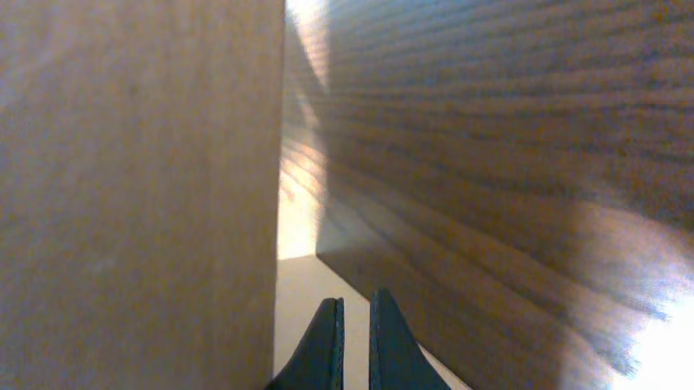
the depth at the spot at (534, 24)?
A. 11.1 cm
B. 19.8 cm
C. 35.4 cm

A. 11.1 cm

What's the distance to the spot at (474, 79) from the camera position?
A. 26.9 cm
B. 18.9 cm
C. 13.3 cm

C. 13.3 cm

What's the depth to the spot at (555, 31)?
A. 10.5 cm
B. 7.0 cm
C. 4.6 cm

A. 10.5 cm

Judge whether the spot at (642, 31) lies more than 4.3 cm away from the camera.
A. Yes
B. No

A. Yes

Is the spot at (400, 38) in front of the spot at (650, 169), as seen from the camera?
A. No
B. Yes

A. No

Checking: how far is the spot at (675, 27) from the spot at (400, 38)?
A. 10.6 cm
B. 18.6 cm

A. 10.6 cm

